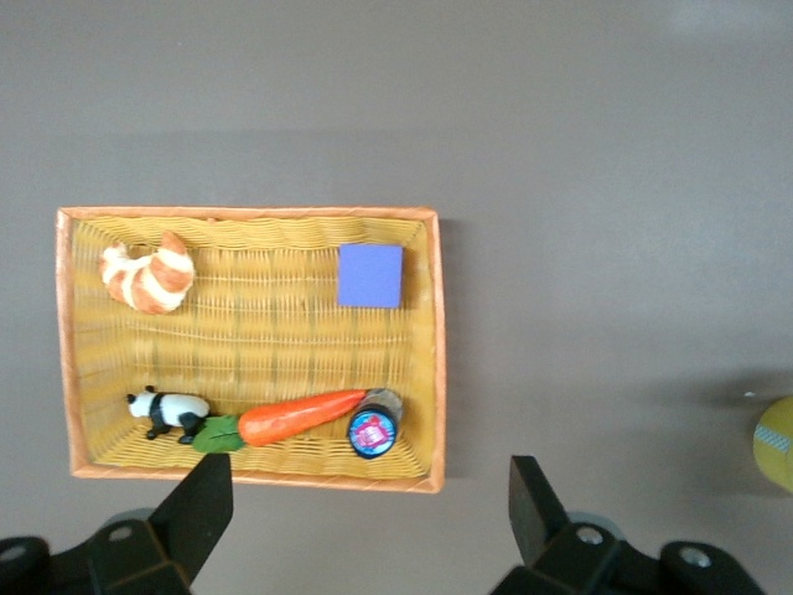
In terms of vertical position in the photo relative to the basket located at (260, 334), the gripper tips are further down.
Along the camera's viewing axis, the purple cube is 467 mm out.
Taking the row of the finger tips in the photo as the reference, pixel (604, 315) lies above it.
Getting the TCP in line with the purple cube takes 20 mm left and 70 mm up.
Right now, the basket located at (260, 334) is 407 mm from the gripper tips.
